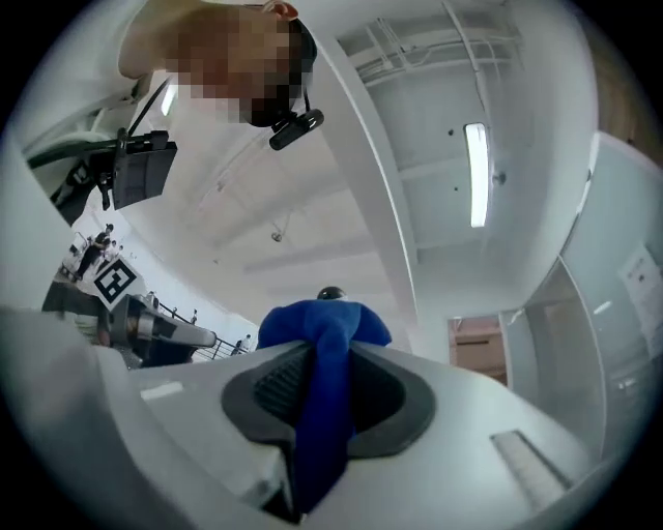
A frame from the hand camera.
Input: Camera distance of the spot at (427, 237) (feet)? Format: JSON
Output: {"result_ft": 8.9}
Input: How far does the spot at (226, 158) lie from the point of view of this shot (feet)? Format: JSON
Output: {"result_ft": 7.0}
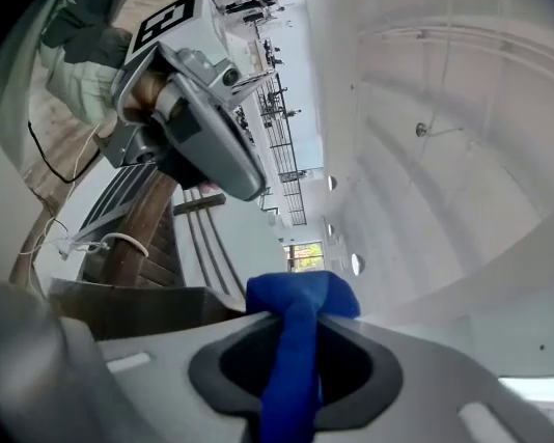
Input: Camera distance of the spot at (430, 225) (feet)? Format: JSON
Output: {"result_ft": 6.1}
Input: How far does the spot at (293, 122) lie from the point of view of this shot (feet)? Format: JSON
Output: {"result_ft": 17.1}
